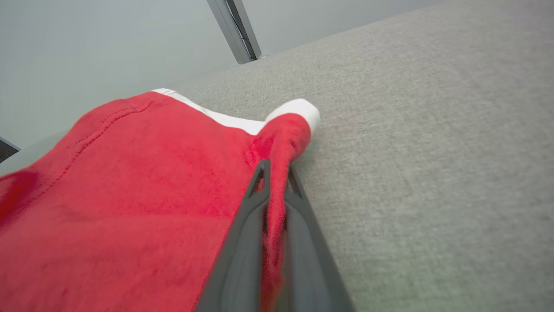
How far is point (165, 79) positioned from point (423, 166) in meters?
0.66

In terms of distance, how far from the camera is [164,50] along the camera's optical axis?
0.54 m

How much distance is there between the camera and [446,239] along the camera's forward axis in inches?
3.22

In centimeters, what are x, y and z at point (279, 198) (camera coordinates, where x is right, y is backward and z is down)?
(0.1, -8.0, 1.7)

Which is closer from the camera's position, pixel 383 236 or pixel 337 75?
pixel 383 236

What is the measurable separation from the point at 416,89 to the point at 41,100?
0.98 m

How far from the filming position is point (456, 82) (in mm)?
132

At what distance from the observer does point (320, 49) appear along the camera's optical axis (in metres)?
0.23

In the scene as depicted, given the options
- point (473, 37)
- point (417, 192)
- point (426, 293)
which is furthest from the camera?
point (473, 37)

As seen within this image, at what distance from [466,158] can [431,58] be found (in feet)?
0.32

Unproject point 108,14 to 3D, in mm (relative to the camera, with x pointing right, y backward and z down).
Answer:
(-391, -474, -326)

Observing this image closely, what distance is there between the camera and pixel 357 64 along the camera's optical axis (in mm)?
181

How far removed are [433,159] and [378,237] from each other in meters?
0.05

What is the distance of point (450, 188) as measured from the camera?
93 mm

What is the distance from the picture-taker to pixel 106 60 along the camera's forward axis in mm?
551

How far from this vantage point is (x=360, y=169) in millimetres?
113

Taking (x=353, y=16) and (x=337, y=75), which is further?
(x=353, y=16)
